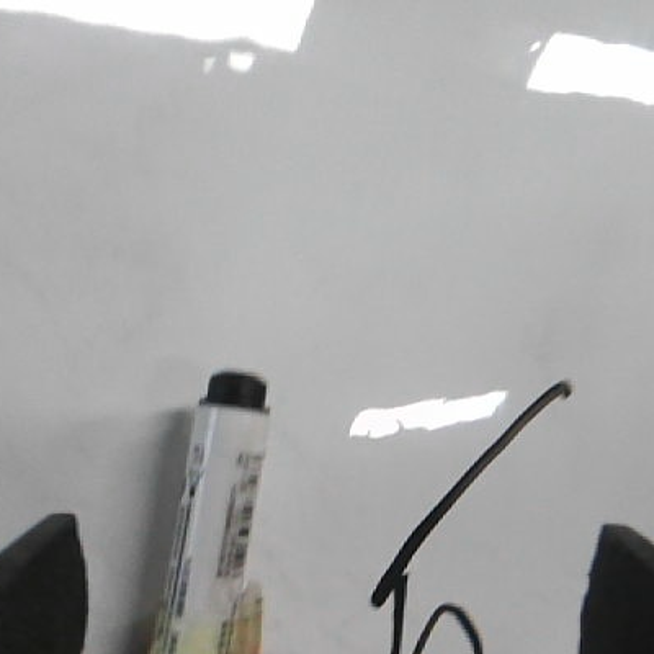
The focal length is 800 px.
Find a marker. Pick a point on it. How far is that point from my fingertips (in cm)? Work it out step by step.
Where the fingertips would meet: pixel (339, 575), depth ≈ 11.6 cm
Marker: pixel (201, 612), depth ≈ 17.4 cm
Ahead = object depth − fingertip depth = 17.4 − 11.6 = 5.8 cm
Right of the fingertips ≈ -3.0 cm
Down from the fingertips ≈ 2.4 cm
Distance = √(ahead² + right² + down²) = √(5.8² + (-3.0)² + 2.4²) = 7.0 cm
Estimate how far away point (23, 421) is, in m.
0.168
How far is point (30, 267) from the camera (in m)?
0.168
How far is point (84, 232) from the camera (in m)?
0.174
